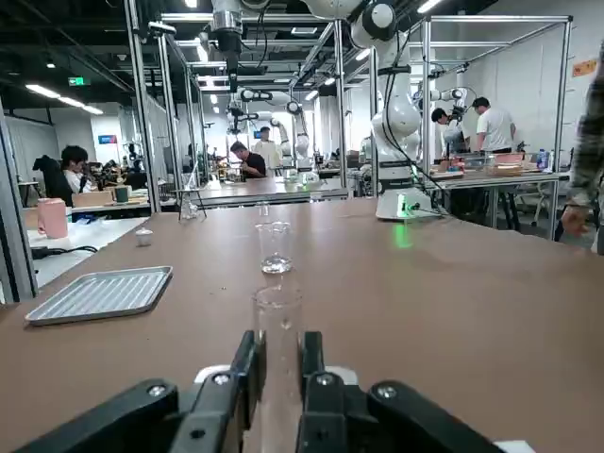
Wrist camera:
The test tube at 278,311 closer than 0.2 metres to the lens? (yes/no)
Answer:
yes
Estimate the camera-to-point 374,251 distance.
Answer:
0.902 metres from the camera.
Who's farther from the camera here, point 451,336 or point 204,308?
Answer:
It's point 204,308.
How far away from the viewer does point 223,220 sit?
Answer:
1.525 metres from the camera.
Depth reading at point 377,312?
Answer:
About 0.555 metres from the camera.
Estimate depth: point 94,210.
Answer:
Roughly 2.357 metres.
